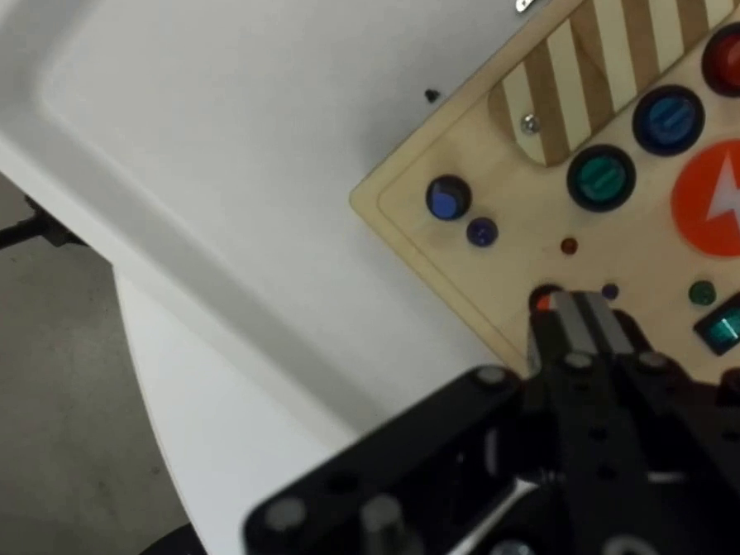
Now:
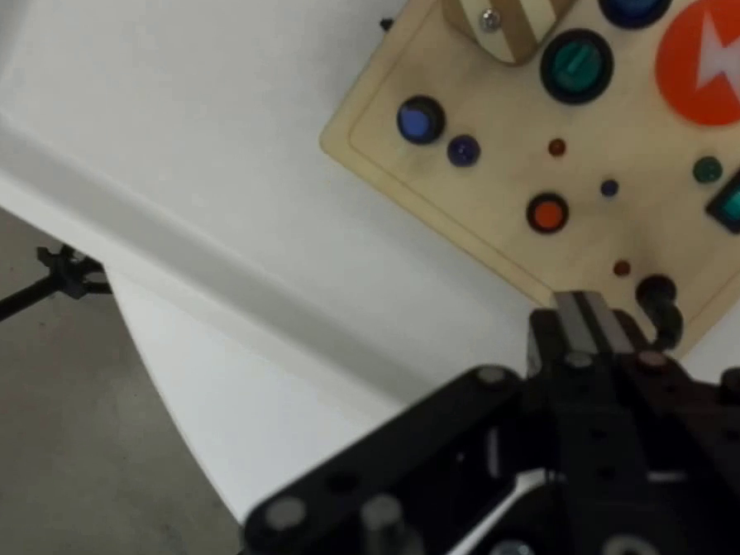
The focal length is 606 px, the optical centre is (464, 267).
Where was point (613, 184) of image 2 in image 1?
[615, 288]
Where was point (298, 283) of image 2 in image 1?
[298, 312]
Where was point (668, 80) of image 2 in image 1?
[681, 207]
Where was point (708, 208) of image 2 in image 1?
[696, 327]
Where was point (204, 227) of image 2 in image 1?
[218, 245]
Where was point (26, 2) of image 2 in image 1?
[90, 6]
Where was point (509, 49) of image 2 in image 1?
[543, 151]
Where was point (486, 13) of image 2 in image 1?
[528, 117]
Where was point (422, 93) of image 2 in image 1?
[455, 173]
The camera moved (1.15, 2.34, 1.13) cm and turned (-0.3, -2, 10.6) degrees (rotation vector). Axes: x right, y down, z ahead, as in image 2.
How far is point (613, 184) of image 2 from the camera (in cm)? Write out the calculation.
In image 1: (615, 288)
Lens distortion: small
Corrected for the turn = (615, 288) rotated by (0.3, 2, -10.6) degrees = (639, 255)
Parallax in y = 255 - 184 = 71 px
Pixels from centre = 255 - 267 = -12 px
Depth = (focal length × move down - pixels from centre × move ahead) / parallax = (606 × 2.34 - (-12) × 1.13) / 71 = (1418.04 - (-13.56)) / 71 = 1431.6 / 71 = 20.2 cm
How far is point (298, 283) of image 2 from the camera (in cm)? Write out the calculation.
In image 1: (298, 312)
Lens distortion: small
Corrected for the turn = (298, 312) rotated by (0.3, 2, -10.6) degrees = (331, 336)
Parallax in y = 336 - 283 = 53 px
Pixels from centre = 336 - 267 = 69 px
Depth = (focal length × move down - pixels from centre × move ahead) / parallax = (606 × 2.34 - 69 × 1.13) / 53 = (1418.04 - 77.97) / 53 = 1340.07 / 53 = 25.3 cm
